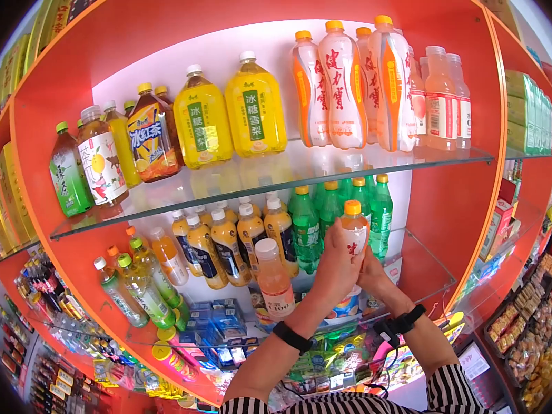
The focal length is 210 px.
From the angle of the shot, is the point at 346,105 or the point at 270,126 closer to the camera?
the point at 346,105

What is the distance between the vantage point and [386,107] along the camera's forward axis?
260 millimetres

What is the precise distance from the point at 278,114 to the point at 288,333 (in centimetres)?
35.0

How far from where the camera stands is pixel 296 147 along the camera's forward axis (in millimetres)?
520

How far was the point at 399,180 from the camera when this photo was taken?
57.5 centimetres

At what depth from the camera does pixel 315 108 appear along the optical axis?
1.112 ft

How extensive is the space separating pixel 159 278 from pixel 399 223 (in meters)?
0.752

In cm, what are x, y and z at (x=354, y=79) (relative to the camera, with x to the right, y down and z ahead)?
(12.1, -20.2, 27.3)

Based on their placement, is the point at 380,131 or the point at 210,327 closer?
the point at 380,131

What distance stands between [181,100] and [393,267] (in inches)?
31.35

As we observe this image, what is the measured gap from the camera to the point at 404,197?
0.599 m

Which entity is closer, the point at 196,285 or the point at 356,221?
the point at 356,221

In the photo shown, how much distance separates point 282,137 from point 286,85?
17.6 cm

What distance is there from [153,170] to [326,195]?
368 mm

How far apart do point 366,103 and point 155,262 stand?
0.555 meters

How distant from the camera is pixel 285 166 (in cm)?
38.5

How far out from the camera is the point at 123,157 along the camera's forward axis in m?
0.337

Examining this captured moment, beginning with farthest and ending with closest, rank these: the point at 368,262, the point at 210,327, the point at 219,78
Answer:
the point at 210,327 → the point at 219,78 → the point at 368,262

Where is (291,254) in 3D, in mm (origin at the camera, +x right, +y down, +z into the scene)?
(37, 116, 508)

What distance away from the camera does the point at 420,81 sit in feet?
0.892

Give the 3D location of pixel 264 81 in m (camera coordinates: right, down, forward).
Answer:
(-0.022, -0.208, 0.307)

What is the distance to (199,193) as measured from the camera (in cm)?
38.0

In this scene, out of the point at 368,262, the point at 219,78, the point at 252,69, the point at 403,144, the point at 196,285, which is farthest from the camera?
the point at 196,285
